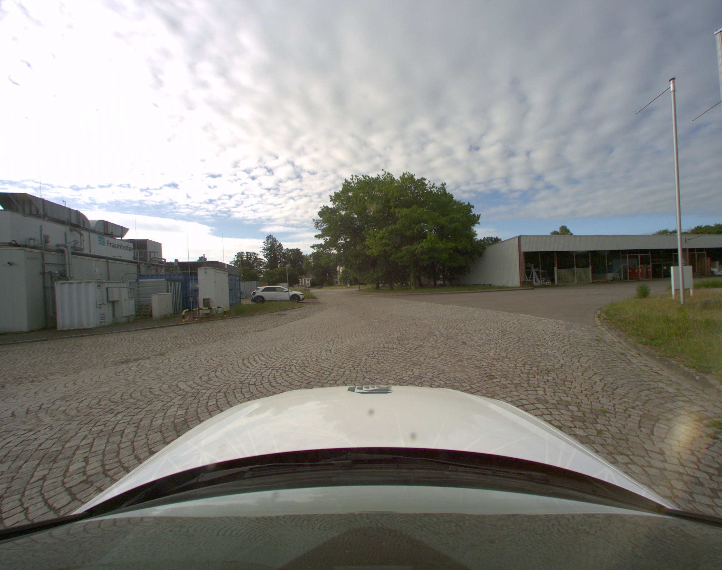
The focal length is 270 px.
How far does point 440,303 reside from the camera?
15.8 m

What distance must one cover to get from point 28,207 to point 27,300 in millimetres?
4851

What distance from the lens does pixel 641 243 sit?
33374 mm

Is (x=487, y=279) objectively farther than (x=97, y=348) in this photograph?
Yes

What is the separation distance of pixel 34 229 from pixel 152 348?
33.5 ft

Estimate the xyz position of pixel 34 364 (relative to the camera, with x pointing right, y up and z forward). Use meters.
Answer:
(-8.42, -2.03, 6.86)

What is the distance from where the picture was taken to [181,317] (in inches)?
569

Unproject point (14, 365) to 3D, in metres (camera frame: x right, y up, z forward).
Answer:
(-8.77, -2.03, 6.73)

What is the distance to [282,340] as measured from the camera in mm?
7532

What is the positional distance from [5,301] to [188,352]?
10794 mm

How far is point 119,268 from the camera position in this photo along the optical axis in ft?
56.3

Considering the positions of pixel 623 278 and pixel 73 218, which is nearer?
pixel 73 218

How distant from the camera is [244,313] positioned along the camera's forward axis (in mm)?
15266

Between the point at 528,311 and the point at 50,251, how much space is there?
21.1 m

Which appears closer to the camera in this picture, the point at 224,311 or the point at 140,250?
the point at 224,311

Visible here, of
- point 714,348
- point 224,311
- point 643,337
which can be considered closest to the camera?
point 714,348

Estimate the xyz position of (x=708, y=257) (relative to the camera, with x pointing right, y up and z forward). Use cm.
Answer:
(4794, 354, 3786)

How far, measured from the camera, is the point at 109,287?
12.6 meters

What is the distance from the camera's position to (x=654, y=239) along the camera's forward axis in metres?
34.0

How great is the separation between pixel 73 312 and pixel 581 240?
42.5 meters

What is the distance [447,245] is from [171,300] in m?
23.1

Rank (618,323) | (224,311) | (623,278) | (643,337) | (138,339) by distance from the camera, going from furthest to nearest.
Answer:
(623,278) → (224,311) → (138,339) → (618,323) → (643,337)

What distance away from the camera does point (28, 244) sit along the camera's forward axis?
37.7ft
